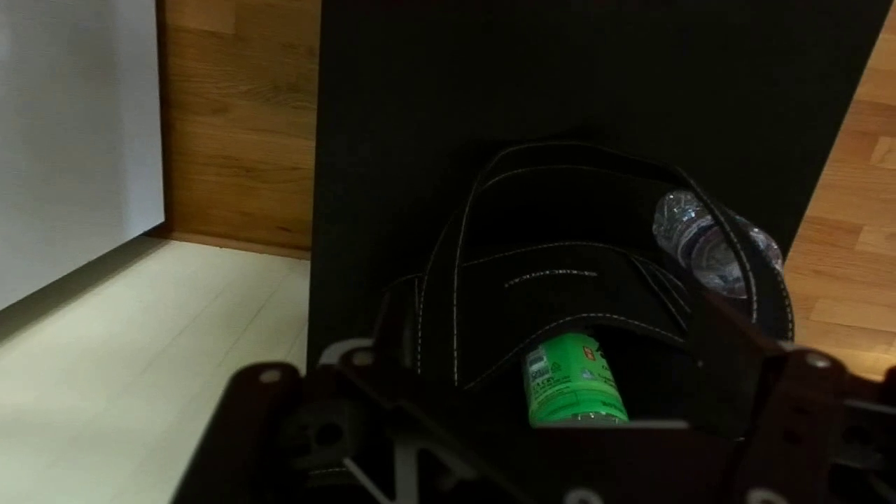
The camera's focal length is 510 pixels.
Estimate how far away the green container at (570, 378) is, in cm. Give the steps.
Actual size ≈ 6.4 cm
Edges: (524, 387), (612, 375)
Size in pixels = √((612 − 524)² + (387 − 375)²) = 89 px
Distance = focal length × actual size ÷ size in pixels = 510 × 6.4 ÷ 89 = 36.7 cm
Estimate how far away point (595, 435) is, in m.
0.094
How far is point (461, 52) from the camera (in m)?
0.519
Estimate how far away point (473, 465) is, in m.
0.079
